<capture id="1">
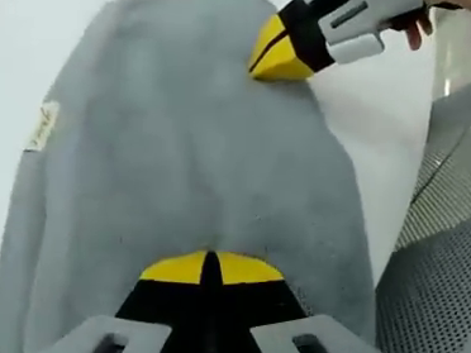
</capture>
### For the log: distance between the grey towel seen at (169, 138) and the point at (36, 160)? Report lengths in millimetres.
84 mm

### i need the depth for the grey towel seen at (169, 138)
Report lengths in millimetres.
146 mm

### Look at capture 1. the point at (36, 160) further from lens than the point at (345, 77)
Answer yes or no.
no

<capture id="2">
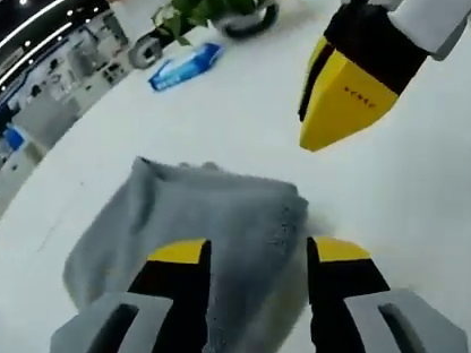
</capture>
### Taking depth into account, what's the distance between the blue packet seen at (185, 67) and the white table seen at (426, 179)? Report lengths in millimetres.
486 mm

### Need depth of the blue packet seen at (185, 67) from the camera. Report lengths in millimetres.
474 mm

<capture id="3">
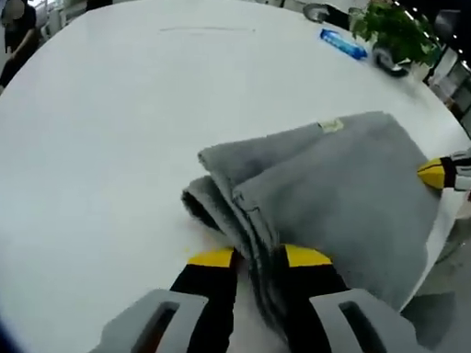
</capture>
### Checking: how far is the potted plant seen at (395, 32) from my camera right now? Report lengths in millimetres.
344 mm

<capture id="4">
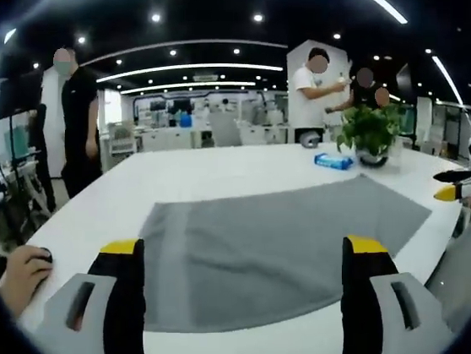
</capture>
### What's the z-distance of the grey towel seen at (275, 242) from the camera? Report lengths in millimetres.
287 mm

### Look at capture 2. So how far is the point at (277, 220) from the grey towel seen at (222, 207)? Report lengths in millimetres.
40 mm

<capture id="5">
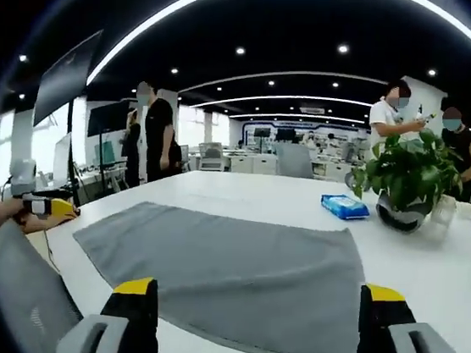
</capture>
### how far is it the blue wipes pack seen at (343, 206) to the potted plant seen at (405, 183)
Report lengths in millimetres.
209 mm

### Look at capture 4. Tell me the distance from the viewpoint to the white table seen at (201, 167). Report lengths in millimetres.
733 mm

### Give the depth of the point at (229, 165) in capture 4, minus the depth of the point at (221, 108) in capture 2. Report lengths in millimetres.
407 mm

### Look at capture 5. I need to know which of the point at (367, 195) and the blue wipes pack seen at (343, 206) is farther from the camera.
the point at (367, 195)

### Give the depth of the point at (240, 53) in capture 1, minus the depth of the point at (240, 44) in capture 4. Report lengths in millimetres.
-3320 mm

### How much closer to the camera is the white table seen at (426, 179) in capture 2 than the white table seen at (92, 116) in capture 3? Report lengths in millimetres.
27 mm

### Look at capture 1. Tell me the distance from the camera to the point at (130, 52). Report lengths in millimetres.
174 mm

